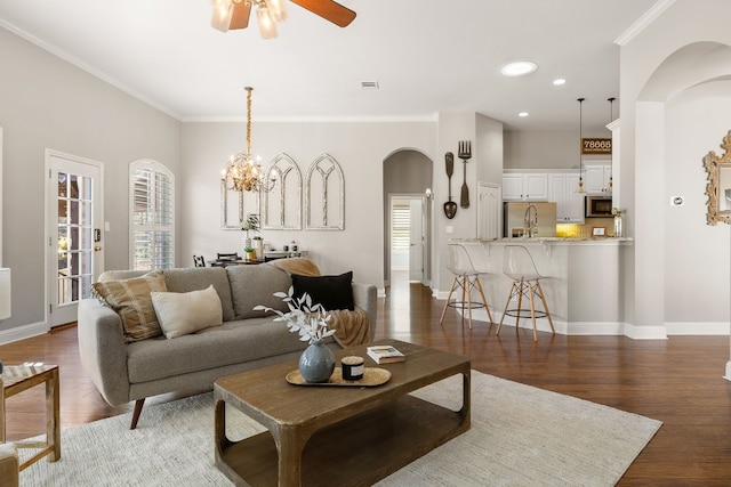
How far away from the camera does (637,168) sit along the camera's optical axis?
4102 mm

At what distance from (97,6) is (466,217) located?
18.2ft

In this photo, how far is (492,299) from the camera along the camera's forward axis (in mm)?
5035

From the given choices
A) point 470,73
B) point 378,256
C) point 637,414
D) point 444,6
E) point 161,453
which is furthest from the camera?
point 378,256

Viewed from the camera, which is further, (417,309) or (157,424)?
(417,309)

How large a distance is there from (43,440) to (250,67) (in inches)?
173

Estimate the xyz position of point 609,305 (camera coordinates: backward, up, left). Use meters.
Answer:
(-4.33, -0.67, -2.64)

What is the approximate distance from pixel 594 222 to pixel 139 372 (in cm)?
808

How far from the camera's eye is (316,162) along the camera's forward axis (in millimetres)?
7055

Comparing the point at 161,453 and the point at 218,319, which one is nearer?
the point at 161,453

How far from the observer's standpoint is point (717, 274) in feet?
14.1

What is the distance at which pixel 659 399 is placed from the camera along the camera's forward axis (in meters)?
2.62

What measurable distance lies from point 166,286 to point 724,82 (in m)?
5.65

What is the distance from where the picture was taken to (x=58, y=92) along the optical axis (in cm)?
462

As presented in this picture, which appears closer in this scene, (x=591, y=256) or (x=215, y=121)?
(x=591, y=256)

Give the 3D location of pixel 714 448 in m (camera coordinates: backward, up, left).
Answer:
(-2.01, -1.04, -1.76)

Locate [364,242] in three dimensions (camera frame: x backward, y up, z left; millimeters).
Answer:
(-7086, 20, 10)

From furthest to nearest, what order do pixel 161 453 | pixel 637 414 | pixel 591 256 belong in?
pixel 591 256 → pixel 637 414 → pixel 161 453

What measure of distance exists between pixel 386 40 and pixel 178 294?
3.35 m

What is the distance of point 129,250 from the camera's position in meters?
5.87

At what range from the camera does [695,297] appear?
4.31 metres

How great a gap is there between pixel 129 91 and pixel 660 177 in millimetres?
6817

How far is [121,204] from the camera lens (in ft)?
18.8
